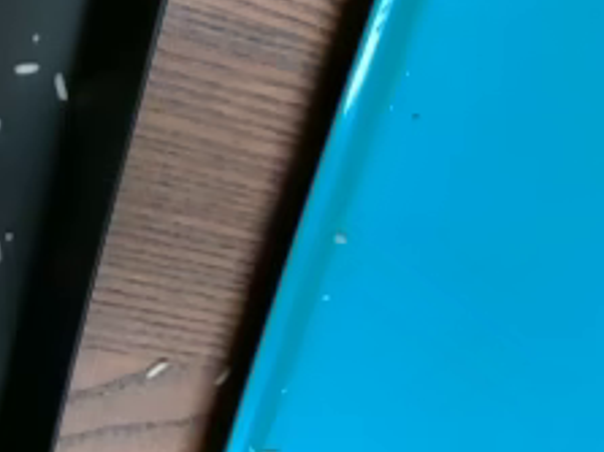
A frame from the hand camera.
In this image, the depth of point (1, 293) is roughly 8.2 in.
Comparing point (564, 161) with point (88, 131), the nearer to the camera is point (88, 131).
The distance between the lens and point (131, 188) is 8.3 in.
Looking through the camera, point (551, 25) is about 8.9 in away.
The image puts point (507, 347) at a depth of 10.1 in.
